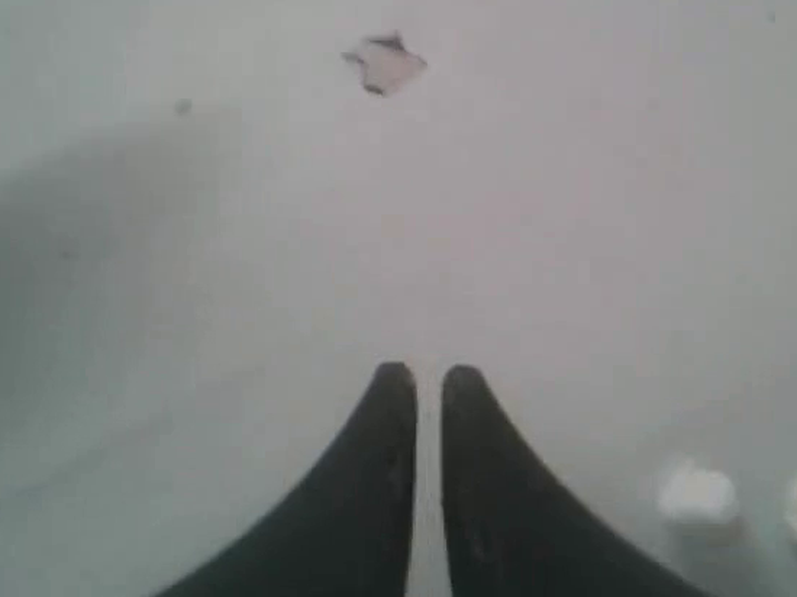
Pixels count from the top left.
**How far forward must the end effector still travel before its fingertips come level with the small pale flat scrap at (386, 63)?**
About 5.5 in

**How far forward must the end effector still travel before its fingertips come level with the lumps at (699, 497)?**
About 2.5 in

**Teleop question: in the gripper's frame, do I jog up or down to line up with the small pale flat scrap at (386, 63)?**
Up

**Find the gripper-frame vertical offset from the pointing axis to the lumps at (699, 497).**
Down: 2.8 in

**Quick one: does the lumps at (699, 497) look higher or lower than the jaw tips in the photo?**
Lower

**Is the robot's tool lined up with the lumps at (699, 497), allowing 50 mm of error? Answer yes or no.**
No

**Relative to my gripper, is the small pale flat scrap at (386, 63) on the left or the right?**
Left

